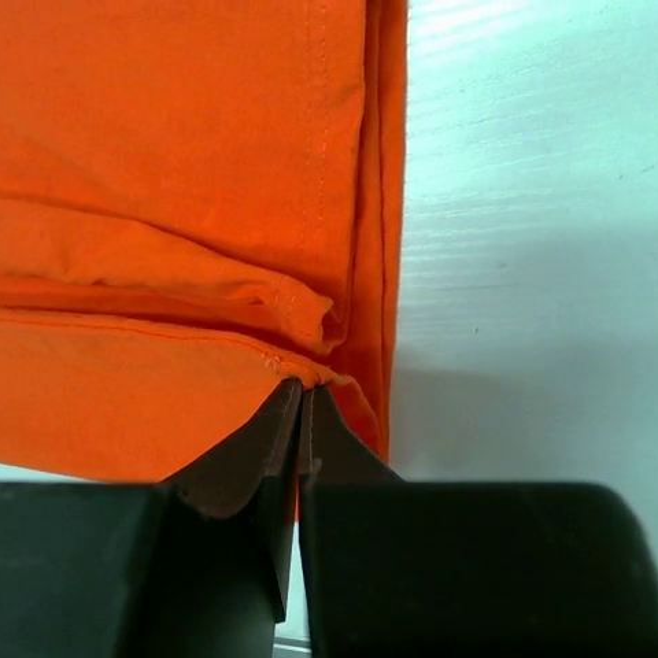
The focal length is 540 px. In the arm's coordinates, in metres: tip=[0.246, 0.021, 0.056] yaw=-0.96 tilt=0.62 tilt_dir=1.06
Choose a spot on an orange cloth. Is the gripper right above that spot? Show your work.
Orange cloth: at (143, 192)
Going straight down, the gripper lands at: (339, 351)
Gap right in the image ~ -0.076 m
Gap up in the image ~ 0.051 m
Image right, in the arm's axes = (cos(yaw), sin(yaw)) = (cos(-0.96), sin(-0.96)) = (0.574, -0.819)
Image up, in the arm's axes = (-sin(yaw), cos(yaw)) = (0.819, 0.574)
Move = gap right * image right + gap up * image up = -0.076 * (0.574, -0.819) + 0.051 * (0.819, 0.574) = (-0.002, 0.092) m
Goal = tip + move = (0.246, 0.021) + (-0.002, 0.092) = (0.244, 0.113) m
Distance to move = sqrt((-0.002)**2 + 0.092**2) = 0.092 m
Lined up (within 0.02 m)? 0.092 >= 0.02, so no
